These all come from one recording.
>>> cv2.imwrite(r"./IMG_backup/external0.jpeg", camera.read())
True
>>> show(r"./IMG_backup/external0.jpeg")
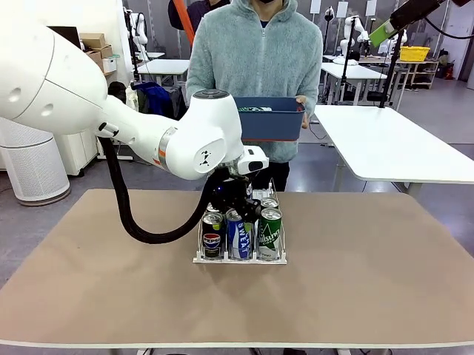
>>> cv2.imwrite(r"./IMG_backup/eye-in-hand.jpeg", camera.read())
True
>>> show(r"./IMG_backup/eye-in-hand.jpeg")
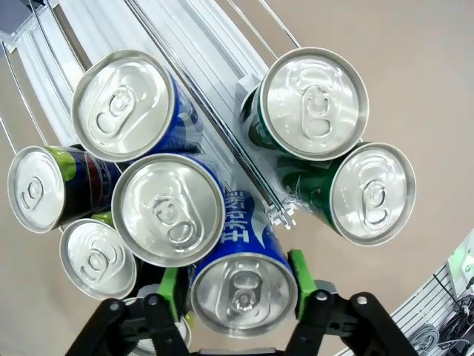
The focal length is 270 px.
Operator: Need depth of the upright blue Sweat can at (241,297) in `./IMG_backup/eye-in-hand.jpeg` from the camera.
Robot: 10.9 centimetres
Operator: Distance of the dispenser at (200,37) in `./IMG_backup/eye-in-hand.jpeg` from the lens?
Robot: 23.2 centimetres
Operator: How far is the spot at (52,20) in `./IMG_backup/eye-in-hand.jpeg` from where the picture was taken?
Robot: 21.8 centimetres
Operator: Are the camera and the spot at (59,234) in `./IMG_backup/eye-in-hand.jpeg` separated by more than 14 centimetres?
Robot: yep
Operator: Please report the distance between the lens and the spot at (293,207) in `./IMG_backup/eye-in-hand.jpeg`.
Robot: 26.1 centimetres
